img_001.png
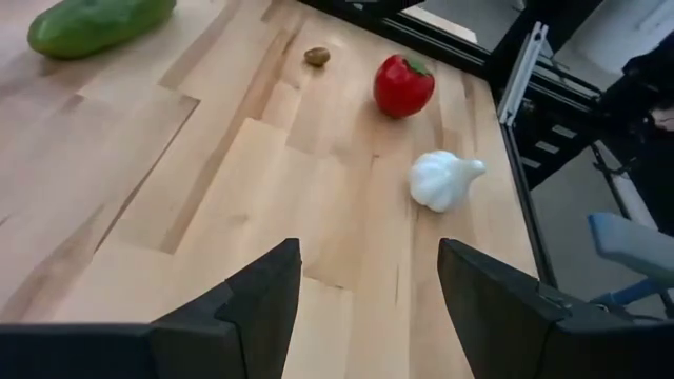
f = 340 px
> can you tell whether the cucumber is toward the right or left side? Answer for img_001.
Left.
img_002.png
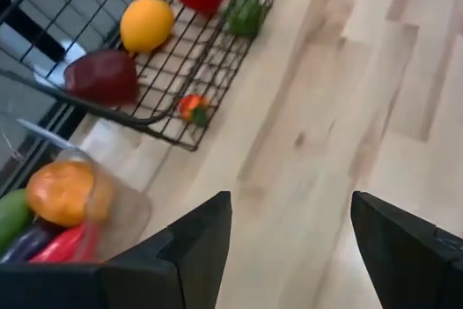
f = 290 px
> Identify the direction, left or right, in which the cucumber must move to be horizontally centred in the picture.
Right.
